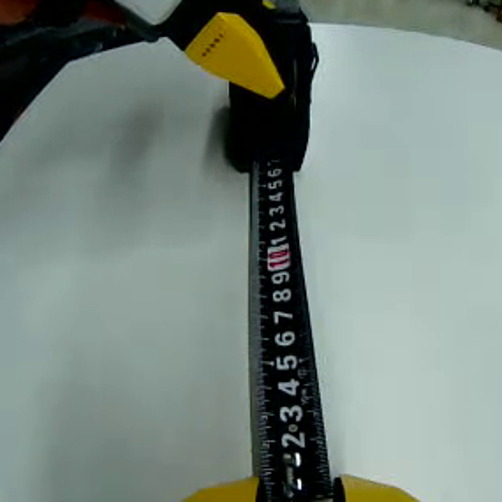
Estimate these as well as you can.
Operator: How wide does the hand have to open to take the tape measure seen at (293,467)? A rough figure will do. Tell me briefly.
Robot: 23 mm
